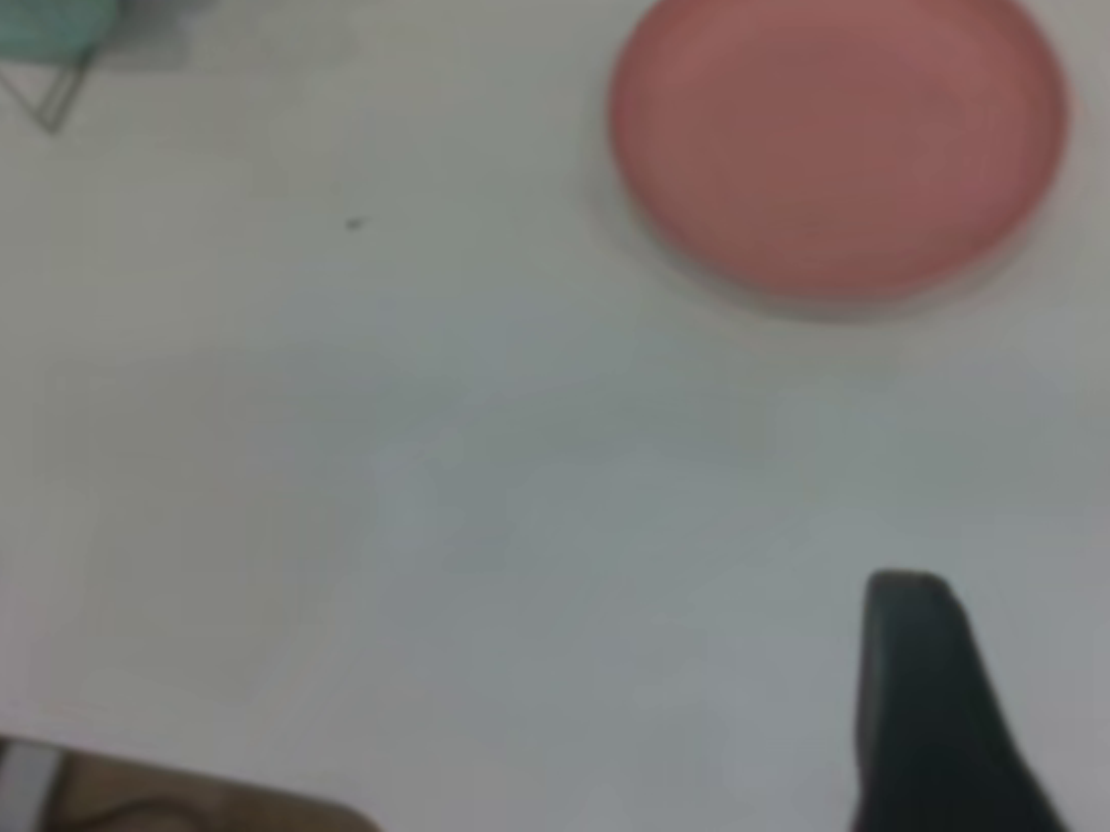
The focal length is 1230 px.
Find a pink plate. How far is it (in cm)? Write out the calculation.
Location: (836, 108)
Endpoints: (612, 119), (1066, 119)
Size in the image = 1066 − 612 = 454 px
Real size ≈ 19.8 cm
Depth = focal length × real size / size in the image = 1230 × 19.8 / 454 = 53.6 cm
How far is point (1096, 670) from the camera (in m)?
0.44
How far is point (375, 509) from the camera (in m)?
0.50
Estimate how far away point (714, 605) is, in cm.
46.6
